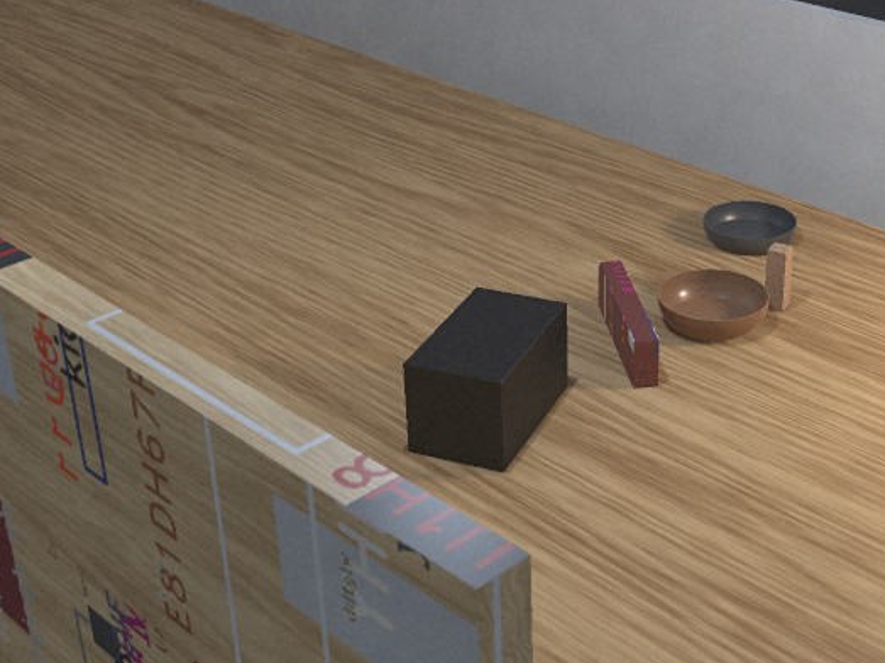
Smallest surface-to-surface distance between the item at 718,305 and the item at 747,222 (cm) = 7.9
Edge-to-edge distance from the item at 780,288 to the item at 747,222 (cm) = 7.9
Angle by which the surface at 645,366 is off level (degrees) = 90
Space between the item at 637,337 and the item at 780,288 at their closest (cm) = 11.8
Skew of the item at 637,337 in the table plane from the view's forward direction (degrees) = 4
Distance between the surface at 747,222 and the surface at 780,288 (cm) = 17.5
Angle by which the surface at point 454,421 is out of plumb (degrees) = 0
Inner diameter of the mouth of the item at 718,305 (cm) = 9.0
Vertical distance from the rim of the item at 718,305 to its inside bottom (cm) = 2.2
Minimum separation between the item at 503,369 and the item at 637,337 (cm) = 4.9
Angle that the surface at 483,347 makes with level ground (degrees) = 0
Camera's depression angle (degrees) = 29
